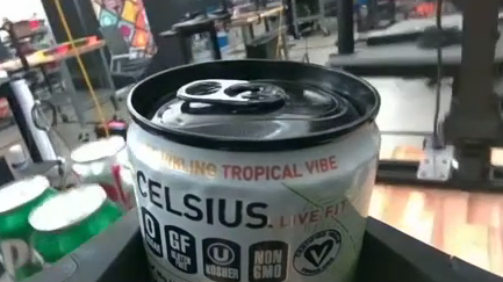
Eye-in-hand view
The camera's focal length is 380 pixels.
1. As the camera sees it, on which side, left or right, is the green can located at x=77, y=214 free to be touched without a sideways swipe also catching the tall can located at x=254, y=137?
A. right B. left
B
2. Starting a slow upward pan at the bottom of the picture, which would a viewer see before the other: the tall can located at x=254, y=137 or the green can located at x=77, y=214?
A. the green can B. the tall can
A
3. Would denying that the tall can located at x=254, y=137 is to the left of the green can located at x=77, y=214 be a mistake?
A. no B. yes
A
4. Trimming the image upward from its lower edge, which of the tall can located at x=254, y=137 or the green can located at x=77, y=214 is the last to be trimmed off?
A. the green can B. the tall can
B
